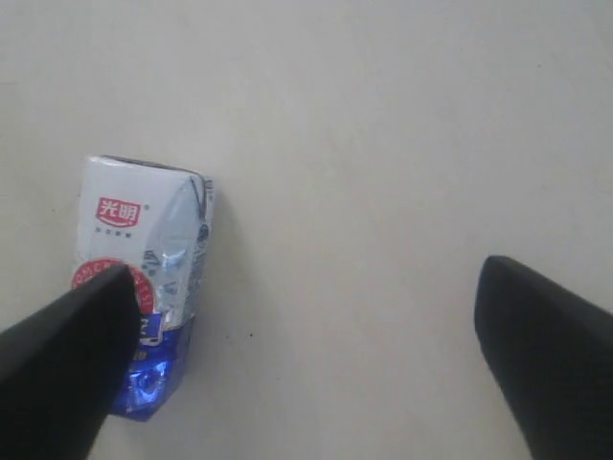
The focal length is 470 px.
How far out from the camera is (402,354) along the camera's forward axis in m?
0.221

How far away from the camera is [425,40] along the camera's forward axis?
0.219m

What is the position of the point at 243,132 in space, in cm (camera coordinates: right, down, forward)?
(-2.9, -3.7, 22.7)

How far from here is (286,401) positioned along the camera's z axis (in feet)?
0.743

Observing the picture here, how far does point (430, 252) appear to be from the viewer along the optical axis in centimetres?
21.9

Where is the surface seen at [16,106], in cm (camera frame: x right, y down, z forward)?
(-14.5, -5.1, 24.0)

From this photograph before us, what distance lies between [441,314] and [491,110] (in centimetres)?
9.6

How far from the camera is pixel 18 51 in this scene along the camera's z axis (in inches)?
9.46

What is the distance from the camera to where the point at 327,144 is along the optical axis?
224 mm

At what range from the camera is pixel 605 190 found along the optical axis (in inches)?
8.34

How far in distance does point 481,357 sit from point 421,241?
0.059 m

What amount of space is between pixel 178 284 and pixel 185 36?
0.122 m

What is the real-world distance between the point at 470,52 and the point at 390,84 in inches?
1.52

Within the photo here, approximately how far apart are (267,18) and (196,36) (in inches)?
1.40

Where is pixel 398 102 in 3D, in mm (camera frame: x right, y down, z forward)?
(44, -50, 220)

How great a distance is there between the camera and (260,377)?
0.228 m

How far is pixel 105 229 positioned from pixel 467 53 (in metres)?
0.173

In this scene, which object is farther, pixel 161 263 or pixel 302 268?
pixel 302 268

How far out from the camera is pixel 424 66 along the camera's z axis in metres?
0.219

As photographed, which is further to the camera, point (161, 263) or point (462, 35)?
point (462, 35)

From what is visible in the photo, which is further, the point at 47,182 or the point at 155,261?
the point at 47,182
